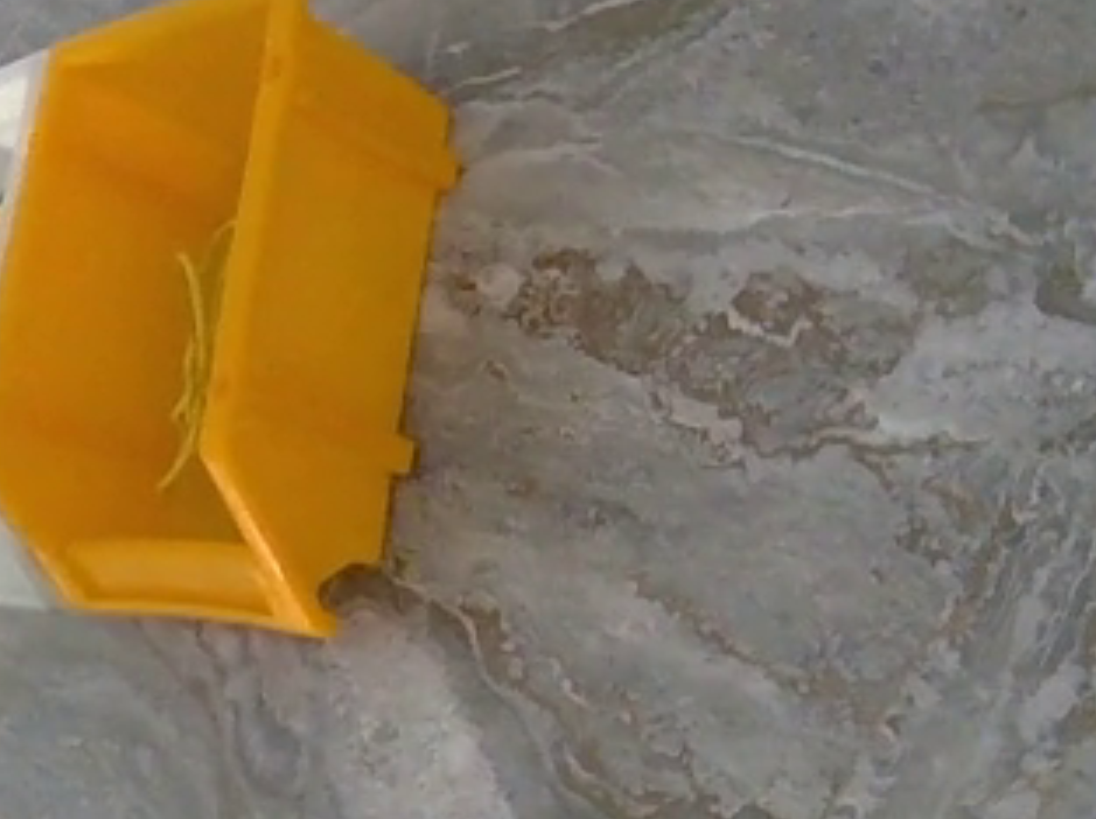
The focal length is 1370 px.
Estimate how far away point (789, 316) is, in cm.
33.5
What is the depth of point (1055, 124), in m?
0.30
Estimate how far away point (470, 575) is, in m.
0.38
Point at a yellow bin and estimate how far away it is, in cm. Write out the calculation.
Location: (190, 155)
Endpoints: (0, 252), (415, 318)
Size in the image = sqrt((415 - 0)**2 + (318 - 252)**2) = 420 px
True size ~ 13.5 cm
Distance = focal length * true size / size in the image = 1370 * 13.5 / 420 = 44.0 cm
